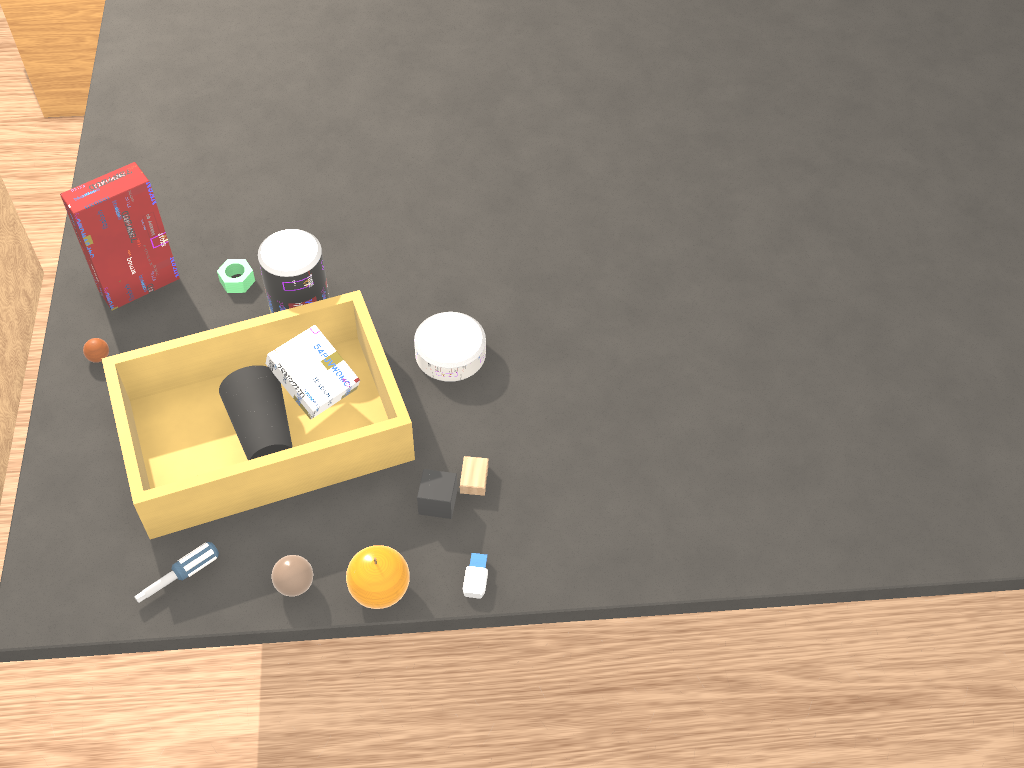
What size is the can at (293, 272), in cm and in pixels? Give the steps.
Real span ≈ 8.9 cm
Opposite edges: (284, 230), (301, 304)
Span in the image = √((301 − 284)² + (304 − 230)²) = 76 px
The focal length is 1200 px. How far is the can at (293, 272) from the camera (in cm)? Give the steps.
Distance from the camera = focal length × real span ÷ span in the image = 1200 × 8.9 ÷ 76 = 140.5 cm
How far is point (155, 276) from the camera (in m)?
1.49
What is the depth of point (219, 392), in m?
1.36
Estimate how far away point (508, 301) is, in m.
1.50
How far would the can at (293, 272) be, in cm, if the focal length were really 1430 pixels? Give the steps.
Distance from the camera = focal length × real span ÷ span in the image = 1430 × 8.9 ÷ 76 = 167.5 cm
